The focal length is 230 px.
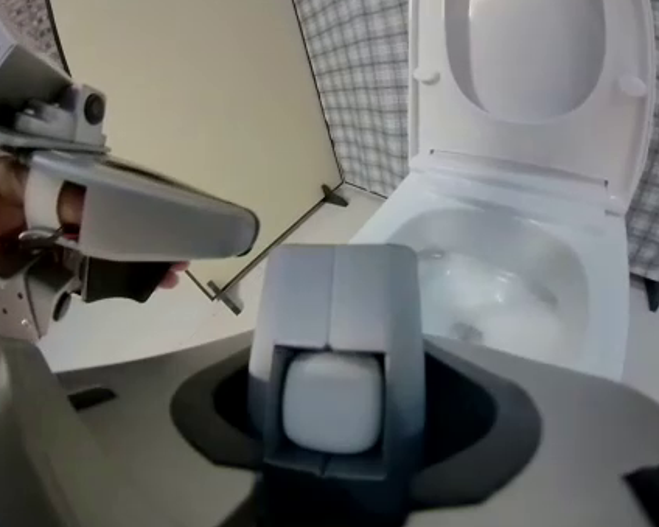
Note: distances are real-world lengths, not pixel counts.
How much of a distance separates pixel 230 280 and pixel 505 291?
93.1cm

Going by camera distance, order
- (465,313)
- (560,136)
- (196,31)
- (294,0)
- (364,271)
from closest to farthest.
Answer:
(364,271)
(560,136)
(465,313)
(196,31)
(294,0)

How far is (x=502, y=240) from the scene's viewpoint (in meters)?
0.312

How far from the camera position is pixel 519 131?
0.239 m

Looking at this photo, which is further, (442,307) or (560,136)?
(442,307)

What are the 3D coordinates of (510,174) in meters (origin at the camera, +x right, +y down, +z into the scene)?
(0.279, -0.125, 0.283)

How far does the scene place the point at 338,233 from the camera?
1.023 metres

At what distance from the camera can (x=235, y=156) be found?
0.815 metres

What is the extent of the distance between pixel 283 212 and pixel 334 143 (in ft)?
1.433

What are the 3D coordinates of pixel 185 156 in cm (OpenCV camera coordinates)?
(-51.2, -35.0, 70.2)

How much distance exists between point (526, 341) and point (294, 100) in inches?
43.94

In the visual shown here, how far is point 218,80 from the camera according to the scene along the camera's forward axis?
2.098 ft

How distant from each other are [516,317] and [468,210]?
0.213 meters

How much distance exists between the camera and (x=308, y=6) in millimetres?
590

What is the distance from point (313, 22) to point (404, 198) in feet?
2.954

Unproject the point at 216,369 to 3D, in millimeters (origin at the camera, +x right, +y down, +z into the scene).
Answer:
(-34, 33, 69)

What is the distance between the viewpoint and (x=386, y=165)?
86.8cm

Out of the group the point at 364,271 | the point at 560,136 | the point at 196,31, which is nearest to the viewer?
the point at 364,271

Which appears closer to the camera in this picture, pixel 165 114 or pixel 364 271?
pixel 364 271

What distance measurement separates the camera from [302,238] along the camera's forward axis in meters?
1.063

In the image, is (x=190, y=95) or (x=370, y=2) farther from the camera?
(x=190, y=95)

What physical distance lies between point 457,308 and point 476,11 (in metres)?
0.529

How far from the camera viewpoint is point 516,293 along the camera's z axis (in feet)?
1.120
